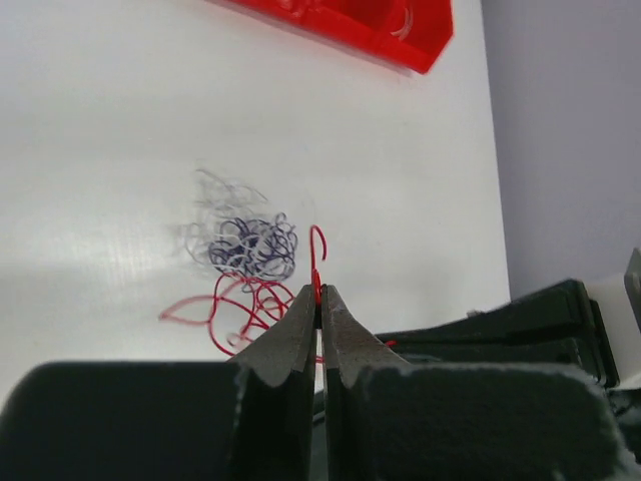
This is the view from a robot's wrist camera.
d(the surface at column 302, row 365, the surface at column 315, row 205):
42.6 cm.
the surface at column 545, row 211 depth beyond the surface at column 443, row 302:
12.3 cm.
the surface at column 302, row 365 camera range:
7.5 cm.
distant one of the surface at column 163, row 128, the surface at column 549, row 464:
The surface at column 163, row 128.
distance from camera to the surface at column 59, row 51:
32.8 cm.
depth at the surface at column 315, row 205:
49.5 cm.
